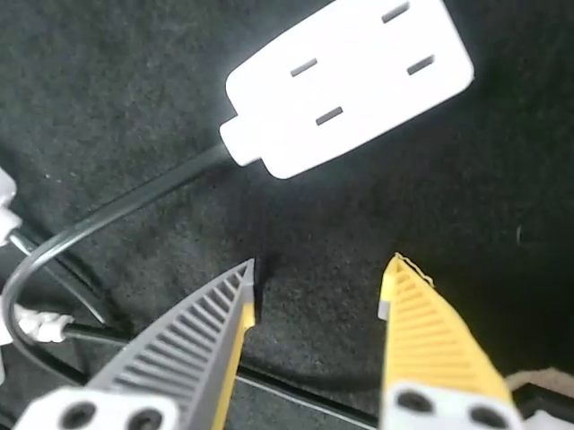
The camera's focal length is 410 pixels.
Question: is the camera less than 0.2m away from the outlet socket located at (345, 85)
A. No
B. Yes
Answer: B. Yes

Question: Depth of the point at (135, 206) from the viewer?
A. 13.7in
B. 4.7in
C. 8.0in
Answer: B. 4.7in

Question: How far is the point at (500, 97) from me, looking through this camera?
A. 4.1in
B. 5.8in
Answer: A. 4.1in

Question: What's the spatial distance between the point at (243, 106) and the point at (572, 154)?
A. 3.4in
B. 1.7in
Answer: A. 3.4in

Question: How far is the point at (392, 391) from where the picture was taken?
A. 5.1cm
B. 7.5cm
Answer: B. 7.5cm

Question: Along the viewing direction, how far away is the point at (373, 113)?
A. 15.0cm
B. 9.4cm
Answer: B. 9.4cm

